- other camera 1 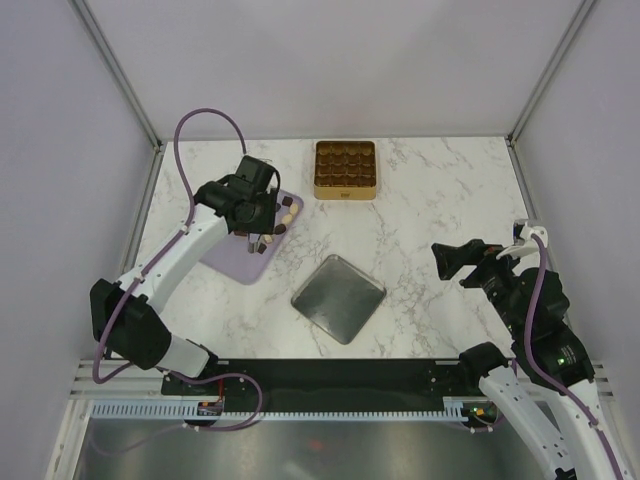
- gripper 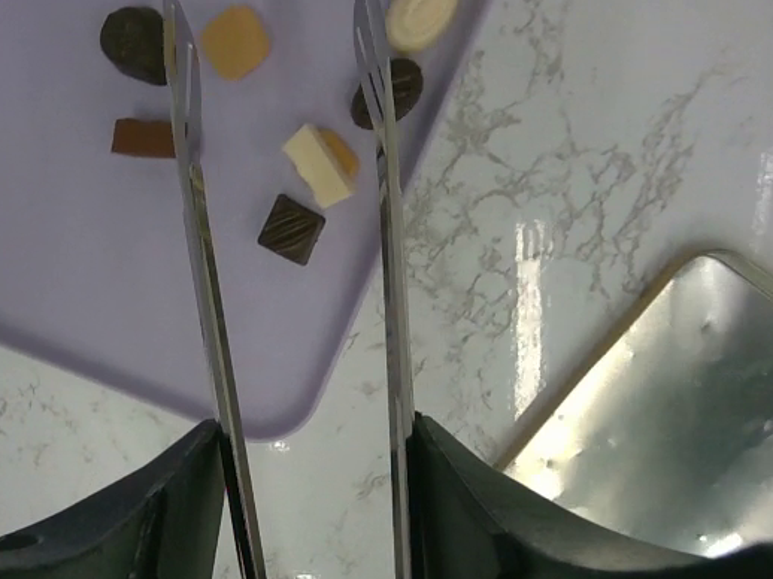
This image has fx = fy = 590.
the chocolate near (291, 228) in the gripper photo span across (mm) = 26
